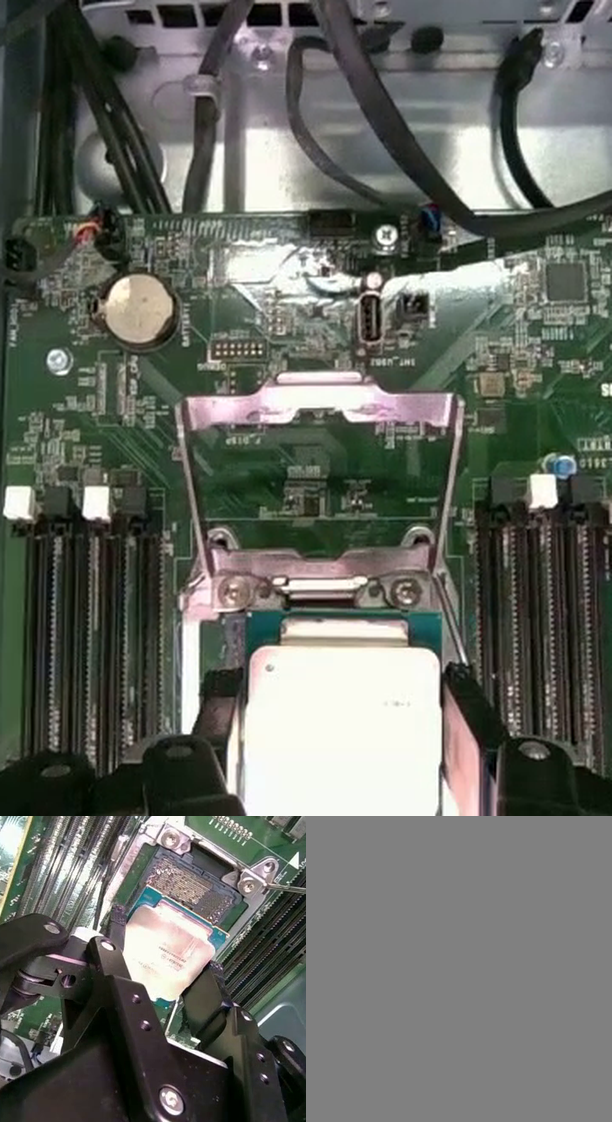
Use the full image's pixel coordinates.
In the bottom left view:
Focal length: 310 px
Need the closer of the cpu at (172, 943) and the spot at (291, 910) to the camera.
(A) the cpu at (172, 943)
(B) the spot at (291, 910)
A
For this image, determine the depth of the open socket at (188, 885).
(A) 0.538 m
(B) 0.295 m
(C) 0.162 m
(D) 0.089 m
C
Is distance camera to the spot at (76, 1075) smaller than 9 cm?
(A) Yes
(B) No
A
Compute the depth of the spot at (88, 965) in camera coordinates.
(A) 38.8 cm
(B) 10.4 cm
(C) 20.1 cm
B
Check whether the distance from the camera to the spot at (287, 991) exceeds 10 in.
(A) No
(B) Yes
A
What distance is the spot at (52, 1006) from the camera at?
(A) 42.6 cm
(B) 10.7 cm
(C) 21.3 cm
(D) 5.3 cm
C
